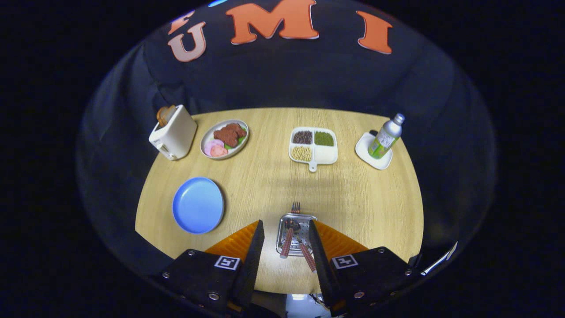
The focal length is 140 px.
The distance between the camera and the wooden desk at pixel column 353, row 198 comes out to 14 inches.
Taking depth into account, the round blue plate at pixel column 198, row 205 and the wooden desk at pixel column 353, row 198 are 18 inches apart.
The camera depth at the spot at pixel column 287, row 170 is 17 inches.
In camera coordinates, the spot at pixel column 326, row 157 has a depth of 17 inches.
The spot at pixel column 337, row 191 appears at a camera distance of 14 inches.
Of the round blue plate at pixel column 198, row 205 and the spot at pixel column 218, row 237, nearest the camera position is the spot at pixel column 218, row 237.
